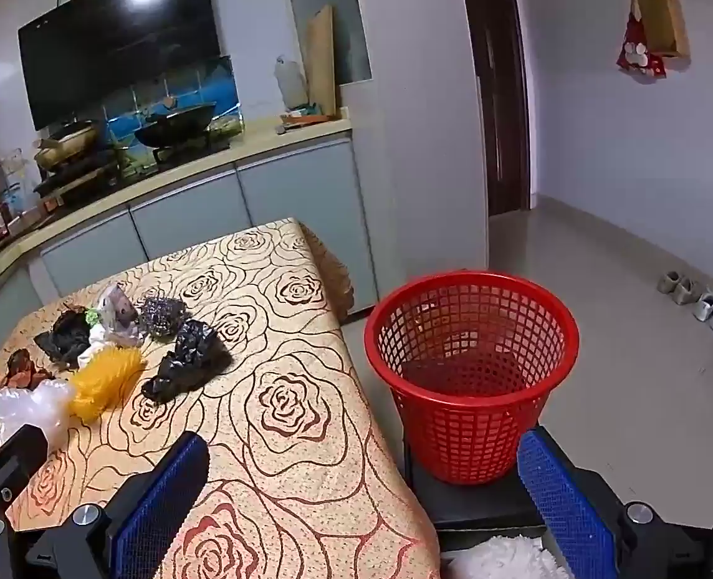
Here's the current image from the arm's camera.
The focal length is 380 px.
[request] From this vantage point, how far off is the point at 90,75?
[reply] The depth is 1.089 metres.
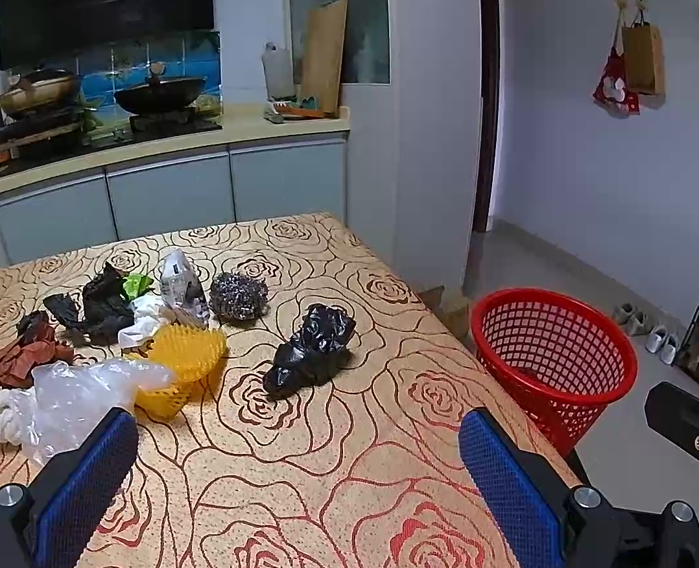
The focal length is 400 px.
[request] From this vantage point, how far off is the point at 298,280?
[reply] The depth is 0.478 metres.
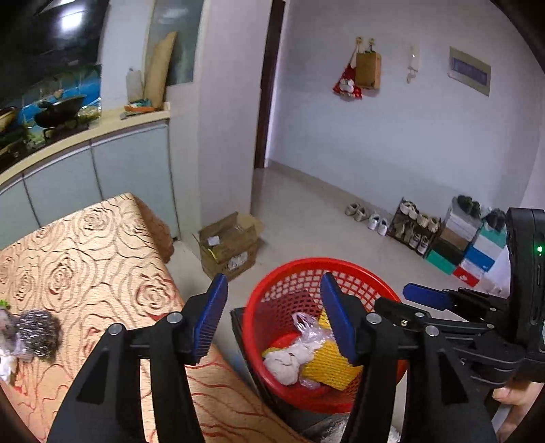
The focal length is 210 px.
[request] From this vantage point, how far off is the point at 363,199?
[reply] The depth is 1.795 metres.
